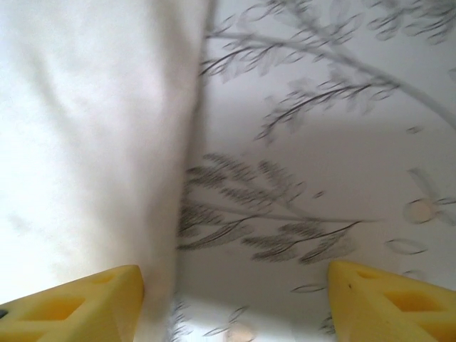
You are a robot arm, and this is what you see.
Looking at the image, is the cloth located at (98, 85) situated on the gripper's left or right?

left

What depth does the camera see the cloth located at (98, 85) at? Answer in centimetres. Digits only.

9.2

Tell me whether the hand should shift up or down, as the wrist camera sees it, to point at the cloth located at (98, 85).

up

